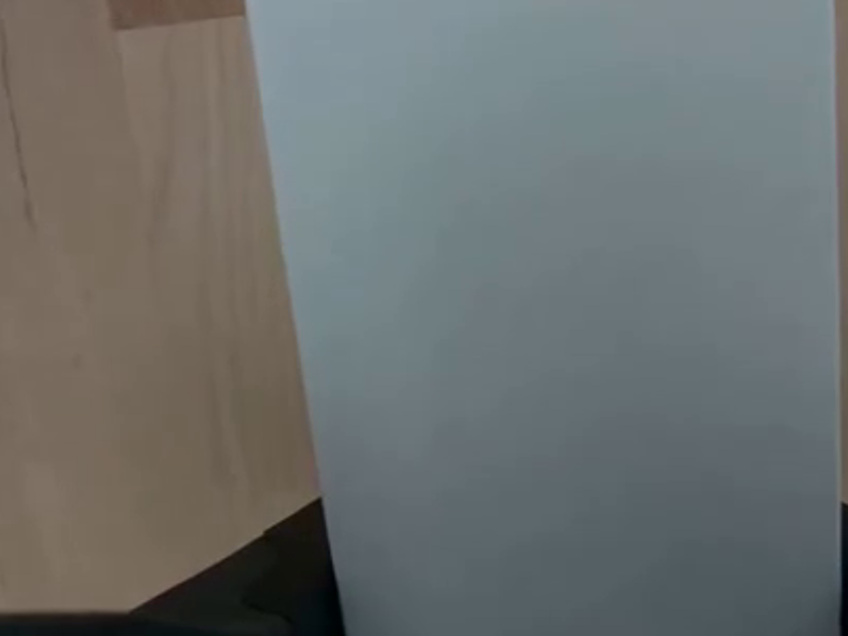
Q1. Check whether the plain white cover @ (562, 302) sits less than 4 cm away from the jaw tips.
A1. No.

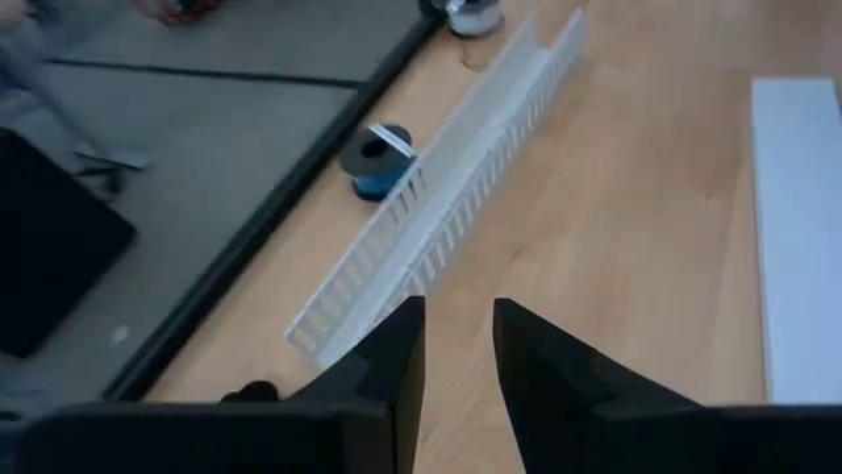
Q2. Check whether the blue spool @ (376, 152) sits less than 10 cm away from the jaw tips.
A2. No.

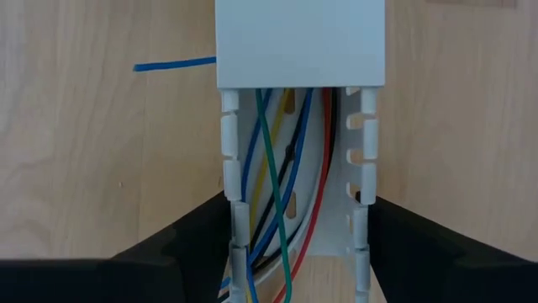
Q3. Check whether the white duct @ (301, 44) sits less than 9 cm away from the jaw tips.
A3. Yes.

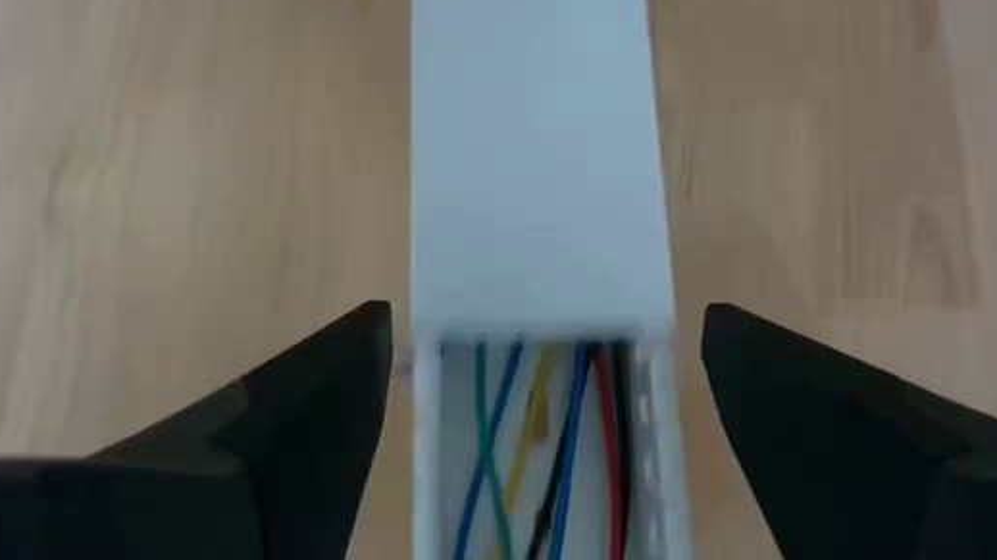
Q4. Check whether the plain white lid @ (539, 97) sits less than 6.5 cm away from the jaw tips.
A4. Yes.

